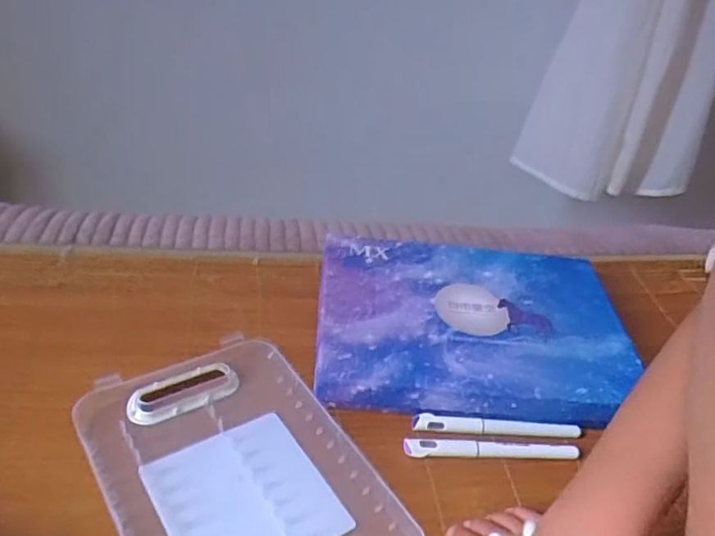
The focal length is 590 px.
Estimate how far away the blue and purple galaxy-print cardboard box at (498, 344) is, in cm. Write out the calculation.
Edges: (316, 338), (643, 365)
Actual size across the line of sight ≈ 28.5 cm
Size in the image = sqrt((643 - 316)^2 + (365 - 338)^2) = 328 px
Distance = focal length * actual size / size in the image = 590 * 28.5 / 328 = 51.3 cm
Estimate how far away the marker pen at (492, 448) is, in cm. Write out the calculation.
Edges: (402, 448), (579, 449)
Actual size across the line of sight ≈ 13.0 cm
Size in the image = sqrt((579 - 402)^2 + (449 - 448)^2) = 177 px
Distance = focal length * actual size / size in the image = 590 * 13.0 / 177 = 43.3 cm
